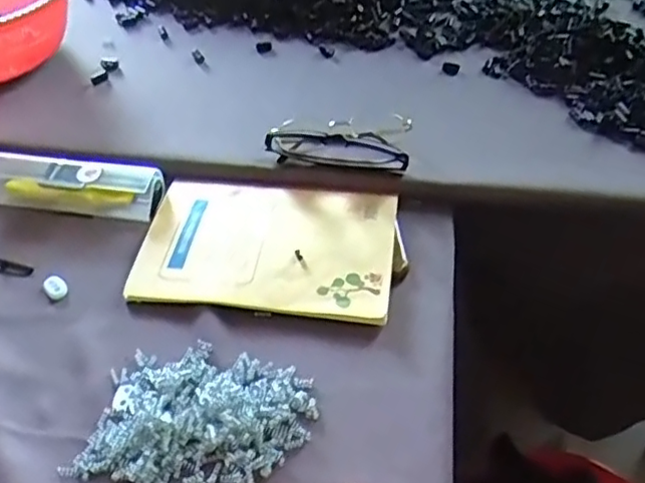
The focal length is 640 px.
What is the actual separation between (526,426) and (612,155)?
0.483 metres

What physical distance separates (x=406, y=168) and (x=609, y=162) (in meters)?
0.213

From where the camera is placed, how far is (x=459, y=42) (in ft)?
2.440

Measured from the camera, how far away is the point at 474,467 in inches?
36.73

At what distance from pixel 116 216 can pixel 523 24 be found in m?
0.499

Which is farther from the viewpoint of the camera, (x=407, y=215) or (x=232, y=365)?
(x=407, y=215)

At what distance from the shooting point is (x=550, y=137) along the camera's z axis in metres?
0.655

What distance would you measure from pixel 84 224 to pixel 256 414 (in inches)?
10.38

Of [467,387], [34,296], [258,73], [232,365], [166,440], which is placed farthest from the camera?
[467,387]

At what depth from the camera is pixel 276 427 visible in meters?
0.425

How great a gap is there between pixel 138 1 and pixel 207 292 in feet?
1.674

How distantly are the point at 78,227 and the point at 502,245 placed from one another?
0.396m

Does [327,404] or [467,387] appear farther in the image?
[467,387]

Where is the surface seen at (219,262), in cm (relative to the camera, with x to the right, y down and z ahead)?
(-8.3, 1.7, 51.6)

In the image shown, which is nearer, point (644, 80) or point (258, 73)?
point (644, 80)

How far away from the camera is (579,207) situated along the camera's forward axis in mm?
556

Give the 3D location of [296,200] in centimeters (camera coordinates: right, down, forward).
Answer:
(-2.3, -3.6, 56.9)

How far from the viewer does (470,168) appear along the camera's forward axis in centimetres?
69.4

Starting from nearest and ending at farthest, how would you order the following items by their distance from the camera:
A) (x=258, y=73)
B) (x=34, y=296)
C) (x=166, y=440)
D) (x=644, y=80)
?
(x=166, y=440) < (x=34, y=296) < (x=644, y=80) < (x=258, y=73)

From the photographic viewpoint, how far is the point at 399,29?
777mm

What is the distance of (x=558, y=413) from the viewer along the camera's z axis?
0.939 m

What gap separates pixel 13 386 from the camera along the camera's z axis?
0.461 meters

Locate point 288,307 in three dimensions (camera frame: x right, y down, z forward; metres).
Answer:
(-0.026, 0.051, 0.492)
